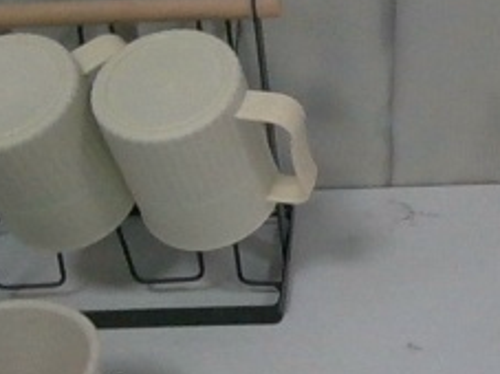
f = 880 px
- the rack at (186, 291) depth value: 20.7 inches
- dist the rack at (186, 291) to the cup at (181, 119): 5.9 inches
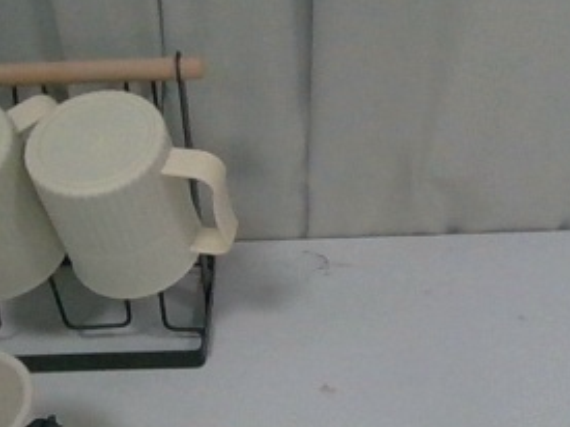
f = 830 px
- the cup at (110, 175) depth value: 16.2 inches
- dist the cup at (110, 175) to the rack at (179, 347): 5.9 inches
